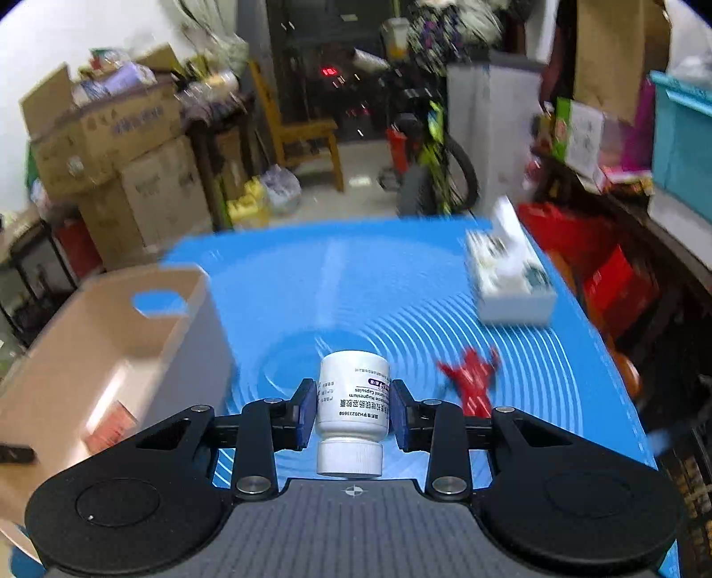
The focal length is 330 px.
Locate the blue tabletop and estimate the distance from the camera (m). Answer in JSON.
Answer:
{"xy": [310, 274], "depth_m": 0.488}

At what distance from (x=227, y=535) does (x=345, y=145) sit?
3.31 meters

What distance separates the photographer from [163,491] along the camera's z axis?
48 mm

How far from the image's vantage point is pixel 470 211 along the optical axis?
1.53m

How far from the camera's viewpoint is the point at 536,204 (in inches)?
42.39

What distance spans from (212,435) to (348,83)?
3.30m

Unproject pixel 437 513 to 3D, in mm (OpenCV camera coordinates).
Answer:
(14, 35, 50)

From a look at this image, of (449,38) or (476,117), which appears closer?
(476,117)

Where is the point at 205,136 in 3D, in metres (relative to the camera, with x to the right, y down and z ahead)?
(-0.600, -0.694, 1.075)

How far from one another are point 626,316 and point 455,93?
1461 millimetres

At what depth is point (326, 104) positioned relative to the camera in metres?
2.67

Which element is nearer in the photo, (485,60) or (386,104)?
(485,60)

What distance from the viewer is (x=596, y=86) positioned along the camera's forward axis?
631 millimetres

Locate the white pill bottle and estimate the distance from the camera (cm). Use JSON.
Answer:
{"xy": [350, 407], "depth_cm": 11.8}

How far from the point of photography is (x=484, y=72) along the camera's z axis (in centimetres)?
105.4

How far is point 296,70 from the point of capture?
2.36 m

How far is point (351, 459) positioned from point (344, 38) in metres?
3.32

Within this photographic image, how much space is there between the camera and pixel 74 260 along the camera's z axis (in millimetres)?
793

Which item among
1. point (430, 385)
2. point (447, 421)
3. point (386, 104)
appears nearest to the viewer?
point (447, 421)
